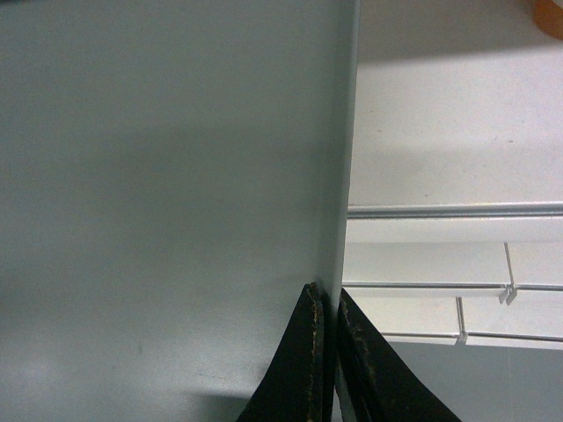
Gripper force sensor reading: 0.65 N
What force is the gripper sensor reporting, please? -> It reports 0.65 N.
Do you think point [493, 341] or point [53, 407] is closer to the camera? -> point [53, 407]
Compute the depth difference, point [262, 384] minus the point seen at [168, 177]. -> around -6.1 cm
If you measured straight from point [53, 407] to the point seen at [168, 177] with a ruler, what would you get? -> around 8.5 cm
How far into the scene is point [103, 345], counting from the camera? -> around 11.5 cm
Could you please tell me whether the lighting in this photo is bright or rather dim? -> The lighting is rather dim and muted, with soft shadows.
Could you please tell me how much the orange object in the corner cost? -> Sorry, the photo can't tell me that.
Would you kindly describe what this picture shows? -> Dark pointed gripper fingers at the bottom edge are in front of a large smooth grey area on the left and pale surfaces with straight metallic-looking strips on the right, with a bit of something orange in the top right corner.
